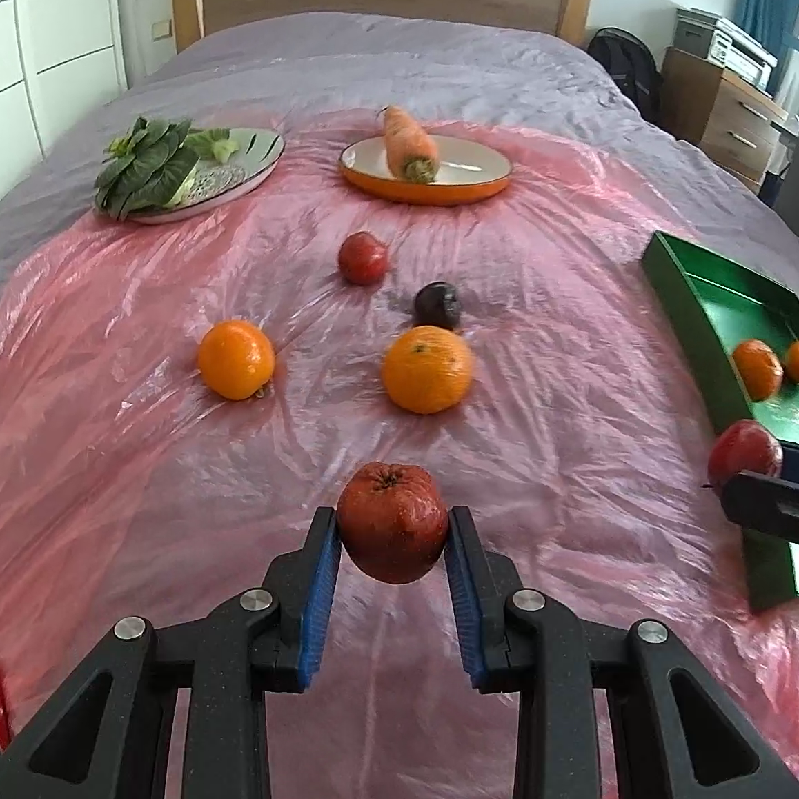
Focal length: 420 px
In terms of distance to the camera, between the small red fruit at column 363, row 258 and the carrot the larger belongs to the carrot.
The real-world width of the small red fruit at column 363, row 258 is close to 3.3 cm.
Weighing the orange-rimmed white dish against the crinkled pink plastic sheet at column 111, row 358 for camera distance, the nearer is the crinkled pink plastic sheet.
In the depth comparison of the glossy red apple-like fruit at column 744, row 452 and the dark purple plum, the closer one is the glossy red apple-like fruit.
